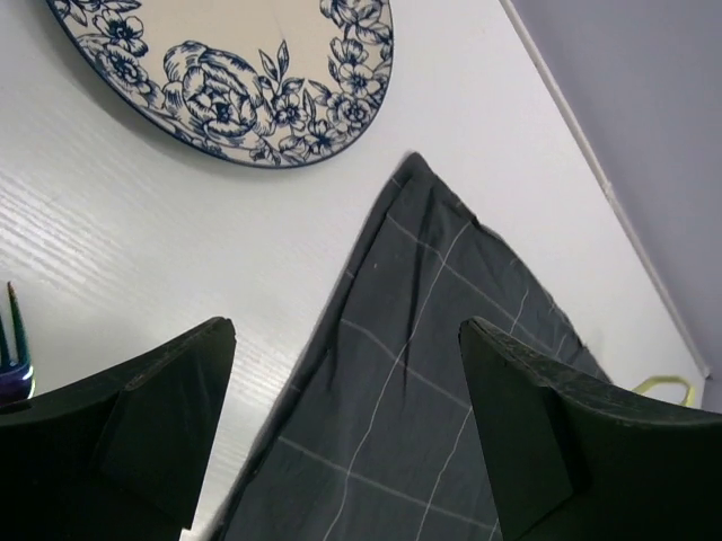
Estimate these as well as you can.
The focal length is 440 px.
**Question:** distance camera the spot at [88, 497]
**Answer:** I'd estimate 7.4 cm.

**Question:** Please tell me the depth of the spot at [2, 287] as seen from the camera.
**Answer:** Close to 19.4 cm.

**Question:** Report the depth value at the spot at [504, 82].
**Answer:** Roughly 44.1 cm from the viewpoint.

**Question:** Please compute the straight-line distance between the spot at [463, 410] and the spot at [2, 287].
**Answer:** Looks like 32.3 cm.

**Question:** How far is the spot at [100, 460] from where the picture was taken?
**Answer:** Close to 7.7 cm.

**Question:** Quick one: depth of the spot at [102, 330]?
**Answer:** 21.7 cm from the camera.

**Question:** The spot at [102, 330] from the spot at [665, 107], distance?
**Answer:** It comes to 58.2 cm.

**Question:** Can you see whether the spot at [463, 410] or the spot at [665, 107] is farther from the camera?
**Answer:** Farther: the spot at [665, 107]

